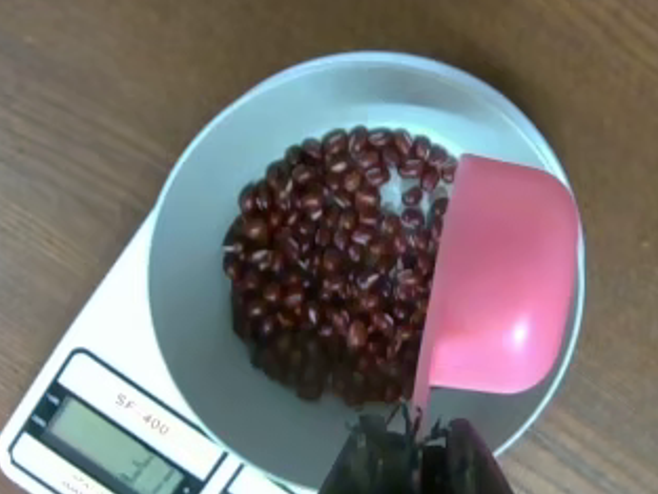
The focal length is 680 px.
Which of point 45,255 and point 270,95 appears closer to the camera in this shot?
point 270,95

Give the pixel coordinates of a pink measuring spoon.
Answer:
[497, 280]

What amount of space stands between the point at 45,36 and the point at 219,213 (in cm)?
12.3

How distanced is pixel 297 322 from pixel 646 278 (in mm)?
142

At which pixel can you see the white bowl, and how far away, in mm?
[194, 225], 209 mm

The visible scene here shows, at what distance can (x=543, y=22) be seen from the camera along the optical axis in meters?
0.258

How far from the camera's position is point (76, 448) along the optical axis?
27.4 centimetres

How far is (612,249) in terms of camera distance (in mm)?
262

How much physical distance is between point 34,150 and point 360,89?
0.152 m

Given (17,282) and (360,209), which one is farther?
(17,282)

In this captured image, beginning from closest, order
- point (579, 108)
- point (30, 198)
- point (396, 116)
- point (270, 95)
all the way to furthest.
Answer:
point (270, 95), point (396, 116), point (579, 108), point (30, 198)

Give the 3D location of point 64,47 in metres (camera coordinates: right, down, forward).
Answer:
(-0.103, -0.079, 0.281)

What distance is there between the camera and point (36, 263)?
0.289 metres

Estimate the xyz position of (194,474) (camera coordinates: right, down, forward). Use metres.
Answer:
(-0.048, 0.083, 0.267)

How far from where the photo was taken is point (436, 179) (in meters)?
0.221

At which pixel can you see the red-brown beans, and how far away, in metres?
(322, 280), 0.224 metres

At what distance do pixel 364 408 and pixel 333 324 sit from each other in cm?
3.0

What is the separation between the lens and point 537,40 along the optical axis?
0.850 feet

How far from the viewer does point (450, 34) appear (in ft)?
0.862

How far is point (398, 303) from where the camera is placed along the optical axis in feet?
0.728
